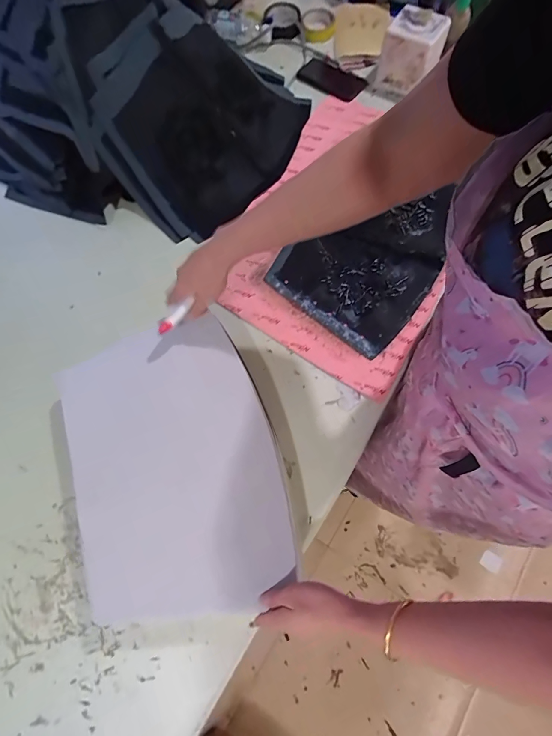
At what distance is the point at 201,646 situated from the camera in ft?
1.530

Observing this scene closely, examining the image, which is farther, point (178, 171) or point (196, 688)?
point (178, 171)

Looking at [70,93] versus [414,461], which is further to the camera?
[70,93]

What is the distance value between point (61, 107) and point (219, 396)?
62.6cm

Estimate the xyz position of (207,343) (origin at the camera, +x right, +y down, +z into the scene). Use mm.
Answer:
(-116, -38, 582)

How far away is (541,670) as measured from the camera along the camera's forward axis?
10.02 inches

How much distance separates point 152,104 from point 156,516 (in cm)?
76.3

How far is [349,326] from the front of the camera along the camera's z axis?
0.661 meters

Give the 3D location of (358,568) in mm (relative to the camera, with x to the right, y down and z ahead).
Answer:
(281, 697, 1135)

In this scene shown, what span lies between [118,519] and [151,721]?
0.913ft

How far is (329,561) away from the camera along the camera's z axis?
113.3cm

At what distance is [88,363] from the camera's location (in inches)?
21.05

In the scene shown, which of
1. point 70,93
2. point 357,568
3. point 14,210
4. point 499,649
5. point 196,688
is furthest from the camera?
point 357,568

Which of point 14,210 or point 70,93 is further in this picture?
point 14,210

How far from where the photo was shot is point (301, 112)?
89.1 cm

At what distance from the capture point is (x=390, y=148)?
364mm

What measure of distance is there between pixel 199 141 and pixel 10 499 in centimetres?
76.9

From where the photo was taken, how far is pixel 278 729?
0.951m

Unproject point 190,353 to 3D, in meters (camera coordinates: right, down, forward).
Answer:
(-0.144, -0.020, 0.574)

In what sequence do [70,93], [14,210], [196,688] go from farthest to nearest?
[14,210]
[70,93]
[196,688]

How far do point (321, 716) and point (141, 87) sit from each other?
167.1 cm

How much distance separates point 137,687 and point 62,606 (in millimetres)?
164

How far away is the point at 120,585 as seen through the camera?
0.438 m
